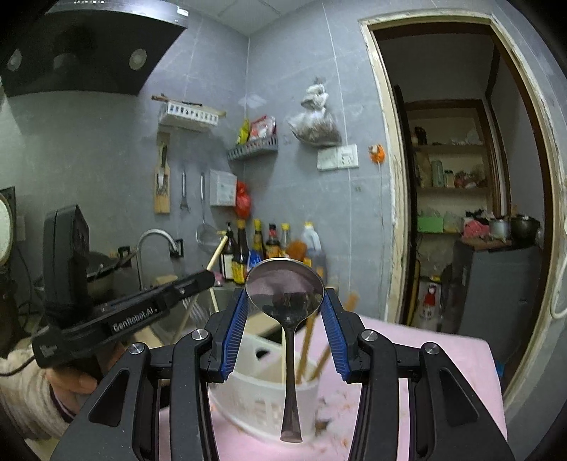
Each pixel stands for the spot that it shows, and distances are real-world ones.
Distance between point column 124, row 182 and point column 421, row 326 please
Somewhere around 2013 millimeters.

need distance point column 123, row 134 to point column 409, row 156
Looks like 1659 millimeters.

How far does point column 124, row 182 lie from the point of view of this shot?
Depth: 660 millimeters.

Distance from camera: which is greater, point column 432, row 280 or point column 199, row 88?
Point column 432, row 280 is deeper.

